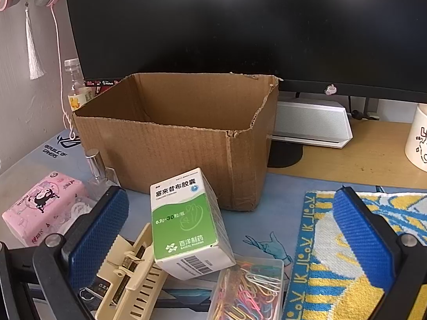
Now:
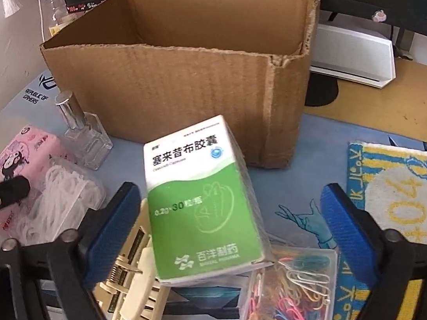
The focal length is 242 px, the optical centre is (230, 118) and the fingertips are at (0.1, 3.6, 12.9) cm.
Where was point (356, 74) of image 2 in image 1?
[317, 139]
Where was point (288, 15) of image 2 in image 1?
[257, 97]
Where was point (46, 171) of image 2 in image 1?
[72, 205]
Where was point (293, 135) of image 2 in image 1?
[252, 185]
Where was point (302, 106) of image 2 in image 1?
[263, 166]
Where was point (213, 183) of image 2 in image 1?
[192, 204]
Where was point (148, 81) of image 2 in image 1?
[154, 147]
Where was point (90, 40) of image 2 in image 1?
[111, 113]
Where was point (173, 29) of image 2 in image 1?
[170, 110]
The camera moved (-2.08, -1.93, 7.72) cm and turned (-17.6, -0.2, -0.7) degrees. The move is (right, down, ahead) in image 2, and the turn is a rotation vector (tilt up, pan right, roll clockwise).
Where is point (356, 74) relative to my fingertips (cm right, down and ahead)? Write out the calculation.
Match in image 1: (317, 139)
Lens distortion: too large to triangulate
Depth ≈ 27.1 cm
Right of the camera ≈ 15.8 cm
Down from the camera ≈ -5.6 cm
Offset = (right, down, depth) - fingertips = (15.8, -5.6, 27.1) - (0.1, 3.6, 12.9) = (15.7, -9.2, 14.2) cm
Between the fingers? no
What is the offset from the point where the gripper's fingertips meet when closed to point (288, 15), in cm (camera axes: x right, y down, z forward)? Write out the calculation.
Match in image 1: (257, 97)
Lens distortion: too large to triangulate
Depth ≈ 23.3 cm
Right of the camera ≈ 6.1 cm
Down from the camera ≈ -11.0 cm
Offset = (right, down, depth) - fingertips = (6.1, -11.0, 23.3) - (0.1, 3.6, 12.9) = (6.0, -14.6, 10.4) cm
Between the fingers? no
